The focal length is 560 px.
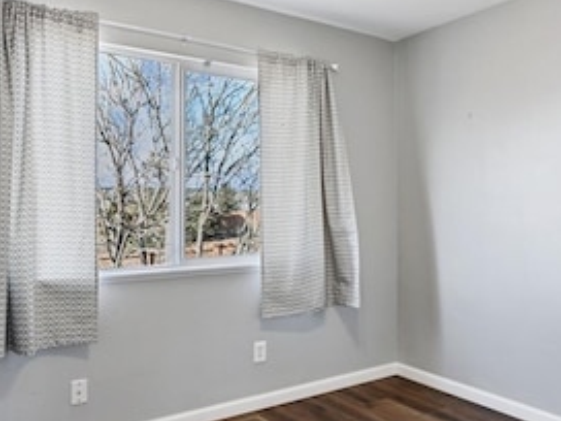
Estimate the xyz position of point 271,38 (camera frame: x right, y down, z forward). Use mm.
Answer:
(-22, -1086, 3588)

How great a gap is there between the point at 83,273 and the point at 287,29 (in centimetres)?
188

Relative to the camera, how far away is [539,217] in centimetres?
297

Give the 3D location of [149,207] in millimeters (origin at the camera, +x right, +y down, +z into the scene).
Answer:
(-678, -21, 3313)

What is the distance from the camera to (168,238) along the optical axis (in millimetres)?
3365

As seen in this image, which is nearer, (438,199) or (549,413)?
(549,413)

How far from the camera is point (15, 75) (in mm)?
2826

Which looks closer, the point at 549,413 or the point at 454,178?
the point at 549,413

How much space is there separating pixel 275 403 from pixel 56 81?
2.18 m

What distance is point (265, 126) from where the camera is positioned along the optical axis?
3499mm

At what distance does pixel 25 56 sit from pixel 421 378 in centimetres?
302

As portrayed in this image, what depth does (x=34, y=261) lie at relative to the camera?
2.87 m

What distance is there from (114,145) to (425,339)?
7.67ft

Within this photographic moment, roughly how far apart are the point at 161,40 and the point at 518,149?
2118 millimetres

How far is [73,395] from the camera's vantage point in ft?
10.0

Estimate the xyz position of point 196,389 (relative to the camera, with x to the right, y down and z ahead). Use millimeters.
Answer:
(-432, 1014, 3371)

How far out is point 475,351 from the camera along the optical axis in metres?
3.41

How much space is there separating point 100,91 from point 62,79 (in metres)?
0.25

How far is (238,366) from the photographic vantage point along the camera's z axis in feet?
11.5

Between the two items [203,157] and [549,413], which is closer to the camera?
[549,413]

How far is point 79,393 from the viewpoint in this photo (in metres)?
3.07
